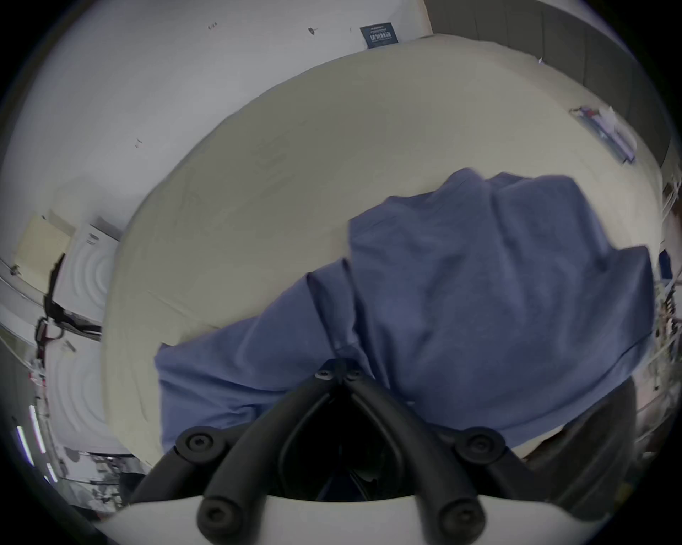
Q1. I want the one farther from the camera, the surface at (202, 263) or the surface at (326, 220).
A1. surface at (202, 263)

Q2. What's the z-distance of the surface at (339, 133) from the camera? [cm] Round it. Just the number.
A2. 21

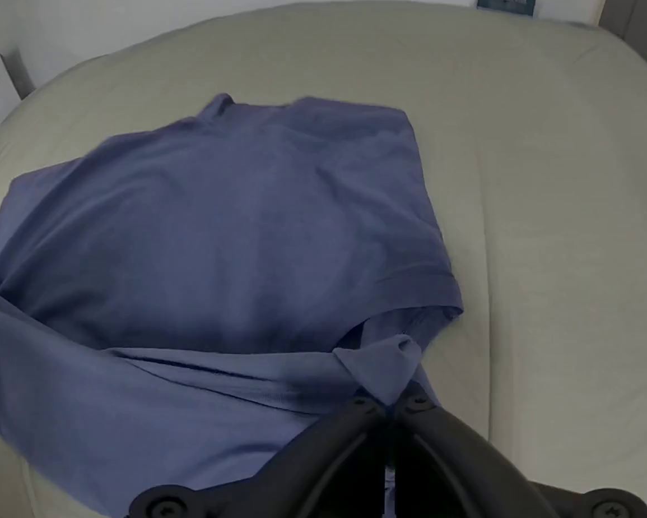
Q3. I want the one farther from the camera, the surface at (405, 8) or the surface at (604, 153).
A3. surface at (405, 8)

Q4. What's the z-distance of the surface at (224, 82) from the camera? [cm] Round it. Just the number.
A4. 37

